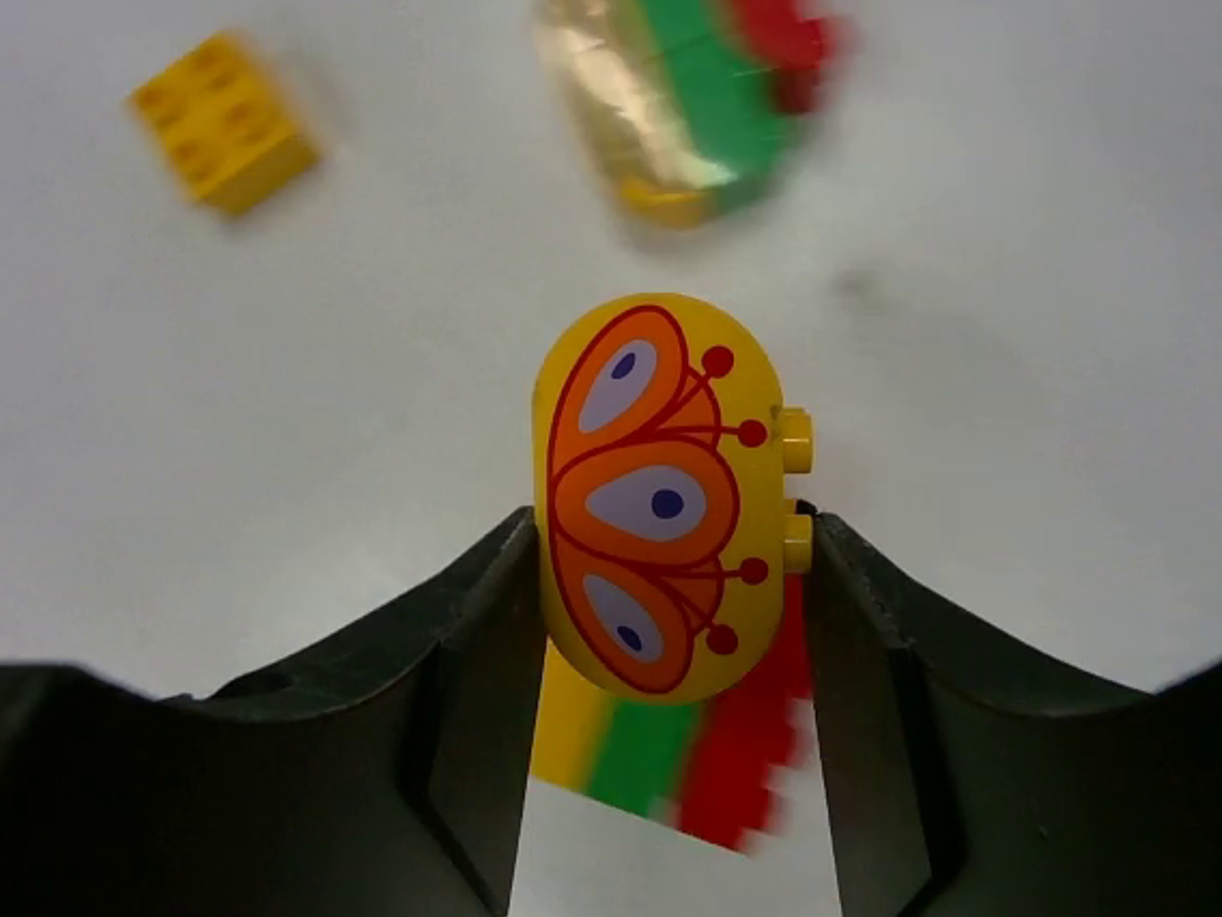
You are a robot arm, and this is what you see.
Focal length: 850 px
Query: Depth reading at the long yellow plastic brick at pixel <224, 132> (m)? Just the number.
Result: 0.189
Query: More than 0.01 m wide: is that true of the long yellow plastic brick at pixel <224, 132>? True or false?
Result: true
